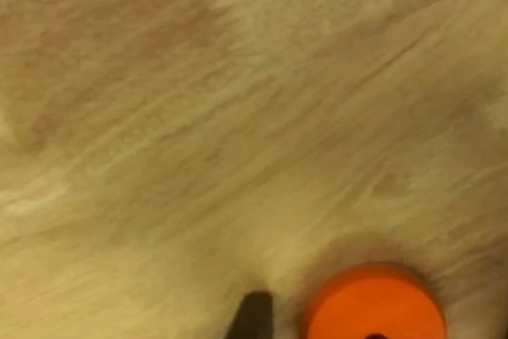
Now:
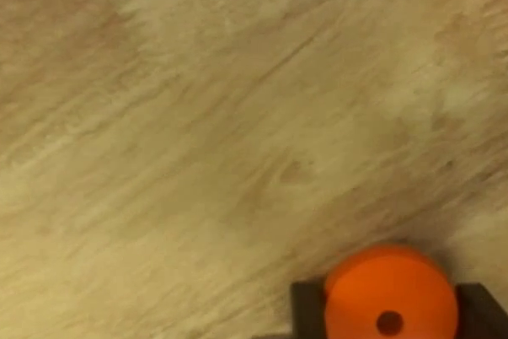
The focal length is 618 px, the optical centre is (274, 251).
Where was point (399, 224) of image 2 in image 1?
[495, 245]
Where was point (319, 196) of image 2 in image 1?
[412, 213]
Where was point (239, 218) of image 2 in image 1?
[325, 234]
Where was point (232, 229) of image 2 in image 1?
[316, 245]
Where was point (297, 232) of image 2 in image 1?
[386, 250]
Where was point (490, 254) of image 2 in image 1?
out of view
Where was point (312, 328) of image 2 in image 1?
on the gripper
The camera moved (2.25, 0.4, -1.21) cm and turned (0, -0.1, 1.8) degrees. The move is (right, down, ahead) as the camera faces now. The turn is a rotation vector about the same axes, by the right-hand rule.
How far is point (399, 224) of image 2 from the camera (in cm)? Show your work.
Match in image 1: (495, 245)
Lens distortion: small
With the camera's turn undone = (495, 245) rotated by (0, 0.1, -1.8) degrees = (496, 238)
Disparity in x = 496 − 399 = 97 px
Pixels from centre = 496 − 274 = 222 px
Depth = (focal length × move right − pixels from centre × move ahead) ÷ disparity = (618 × 2.25 − 222 × (-1.21)) ÷ 97 = (1390.5 − (-268.62)) ÷ 97 = 1659.12 ÷ 97 = 17.1 cm
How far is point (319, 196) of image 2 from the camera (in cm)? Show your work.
Match in image 1: (412, 213)
Lens distortion: small
With the camera's turn undone = (412, 213) rotated by (0, 0.1, -1.8) degrees = (412, 209)
Disparity in x = 412 − 319 = 93 px
Pixels from centre = 412 − 274 = 138 px
Depth = (focal length × move right − pixels from centre × move ahead) ÷ disparity = (618 × 2.25 − 138 × (-1.21)) ÷ 93 = (1390.5 − (-166.98)) ÷ 93 = 1557.48 ÷ 93 = 16.7 cm
